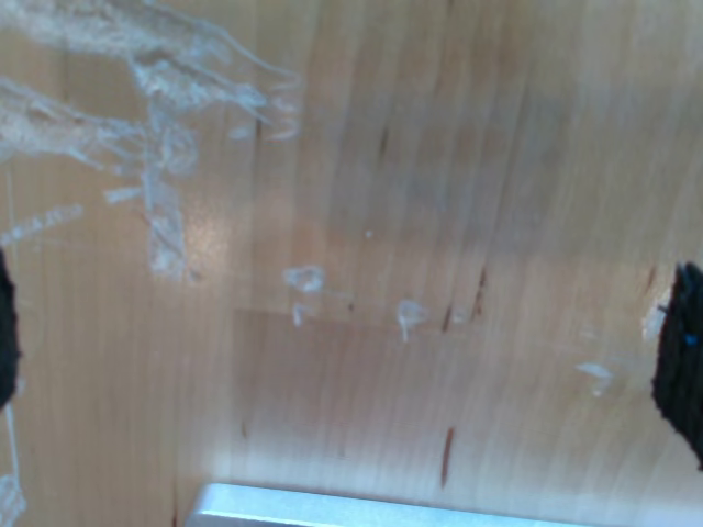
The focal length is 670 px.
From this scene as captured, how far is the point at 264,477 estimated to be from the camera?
14.3 cm

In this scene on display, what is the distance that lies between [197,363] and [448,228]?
0.184 feet

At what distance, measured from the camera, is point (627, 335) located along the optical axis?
11.9cm

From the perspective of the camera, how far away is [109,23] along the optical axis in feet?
0.328

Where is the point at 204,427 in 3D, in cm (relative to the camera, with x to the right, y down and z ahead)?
(-3.2, 3.4, 13.8)

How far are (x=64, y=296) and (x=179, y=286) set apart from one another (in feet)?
0.073

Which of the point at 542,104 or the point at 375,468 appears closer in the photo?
the point at 542,104

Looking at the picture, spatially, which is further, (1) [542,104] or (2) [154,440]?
(2) [154,440]

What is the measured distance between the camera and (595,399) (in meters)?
0.127

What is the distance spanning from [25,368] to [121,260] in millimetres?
35

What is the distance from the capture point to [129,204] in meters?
0.114

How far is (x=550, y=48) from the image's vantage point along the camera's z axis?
9.7cm

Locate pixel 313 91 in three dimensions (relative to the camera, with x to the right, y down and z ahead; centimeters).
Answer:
(-0.7, -2.6, 10.2)

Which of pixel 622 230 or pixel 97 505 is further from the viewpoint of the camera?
pixel 97 505

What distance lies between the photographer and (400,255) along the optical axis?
115mm

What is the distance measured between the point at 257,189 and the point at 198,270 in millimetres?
20

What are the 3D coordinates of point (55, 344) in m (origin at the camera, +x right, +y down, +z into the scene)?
(-0.059, 0.016, 0.130)

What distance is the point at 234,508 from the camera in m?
0.140

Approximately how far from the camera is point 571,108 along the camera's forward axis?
101 mm

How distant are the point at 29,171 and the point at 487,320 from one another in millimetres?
83

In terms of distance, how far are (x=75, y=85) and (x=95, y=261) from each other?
0.104 feet
